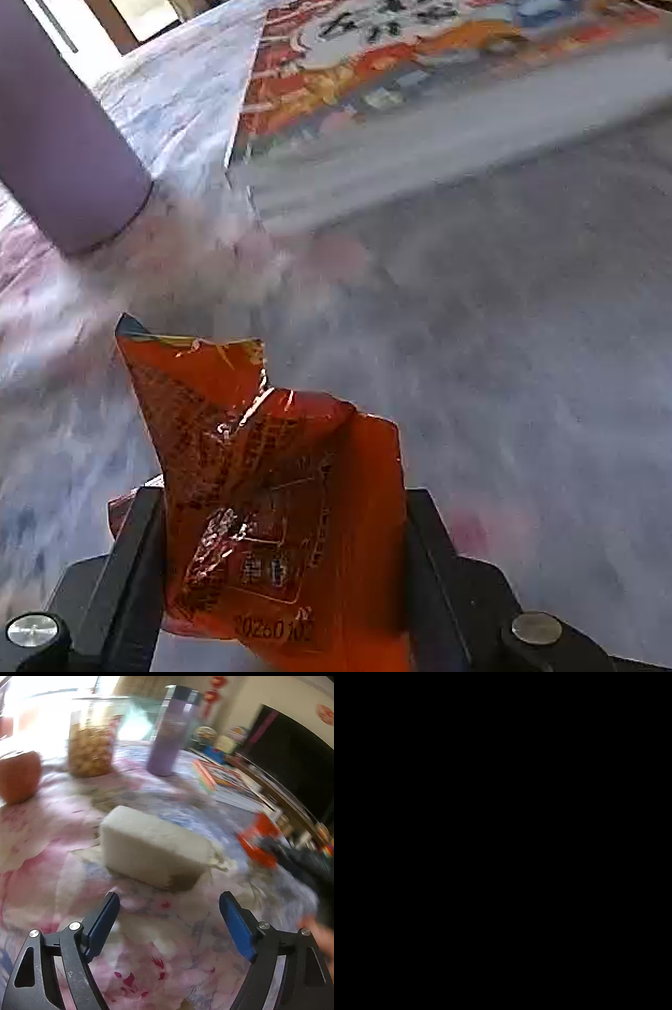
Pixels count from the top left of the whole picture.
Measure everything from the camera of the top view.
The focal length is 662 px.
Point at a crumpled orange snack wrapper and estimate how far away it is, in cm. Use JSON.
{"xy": [281, 522], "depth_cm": 10.2}
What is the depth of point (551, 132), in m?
0.192
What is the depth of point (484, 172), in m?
0.203
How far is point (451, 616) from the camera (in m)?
0.078
